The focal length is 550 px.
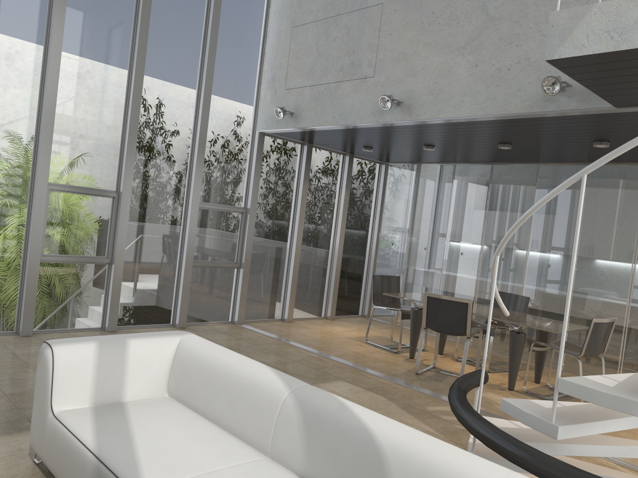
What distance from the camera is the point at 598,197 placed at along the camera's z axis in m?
6.95

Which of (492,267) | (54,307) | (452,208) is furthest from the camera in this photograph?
(452,208)

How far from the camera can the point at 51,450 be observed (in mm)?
2851

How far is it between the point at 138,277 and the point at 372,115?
3.38m

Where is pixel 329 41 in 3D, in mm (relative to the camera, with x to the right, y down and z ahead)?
(132, -2388, 6670)

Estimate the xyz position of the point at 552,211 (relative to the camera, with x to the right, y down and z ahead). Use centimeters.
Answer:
(312, -37, 738)

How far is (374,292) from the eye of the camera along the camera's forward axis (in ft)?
24.5

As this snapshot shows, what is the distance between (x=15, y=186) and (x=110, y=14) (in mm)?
2169

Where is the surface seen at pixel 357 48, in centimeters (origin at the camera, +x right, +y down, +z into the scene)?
(45, -219, 633)

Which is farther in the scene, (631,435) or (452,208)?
(452,208)

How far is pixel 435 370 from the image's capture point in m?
6.39

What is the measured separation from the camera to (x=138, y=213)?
21.7ft

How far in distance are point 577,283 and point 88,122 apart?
20.4 ft

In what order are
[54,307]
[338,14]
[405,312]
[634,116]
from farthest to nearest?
[405,312] → [338,14] → [54,307] → [634,116]

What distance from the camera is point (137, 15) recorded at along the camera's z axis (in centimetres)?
633

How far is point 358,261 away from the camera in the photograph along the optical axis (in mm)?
9421

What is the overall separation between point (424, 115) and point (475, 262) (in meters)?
3.23

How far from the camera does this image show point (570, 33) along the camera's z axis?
3330 millimetres

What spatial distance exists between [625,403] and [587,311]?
5319 millimetres

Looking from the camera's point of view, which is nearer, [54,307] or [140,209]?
[54,307]

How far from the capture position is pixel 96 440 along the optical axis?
104 inches

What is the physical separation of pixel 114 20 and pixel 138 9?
32 cm
